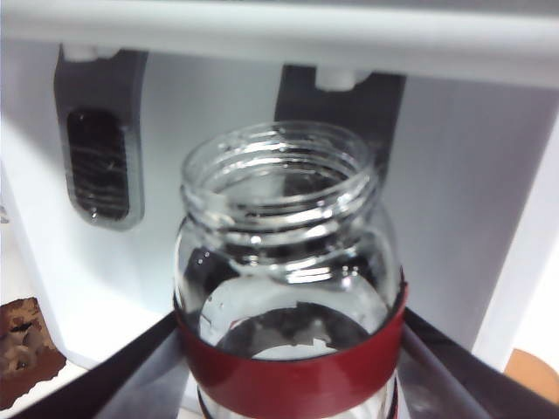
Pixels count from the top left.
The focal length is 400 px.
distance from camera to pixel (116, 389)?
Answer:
Approx. 2.6 inches.
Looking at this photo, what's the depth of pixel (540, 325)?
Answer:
Approx. 9.9 inches.
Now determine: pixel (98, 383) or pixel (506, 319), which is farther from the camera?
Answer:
Pixel (506, 319).
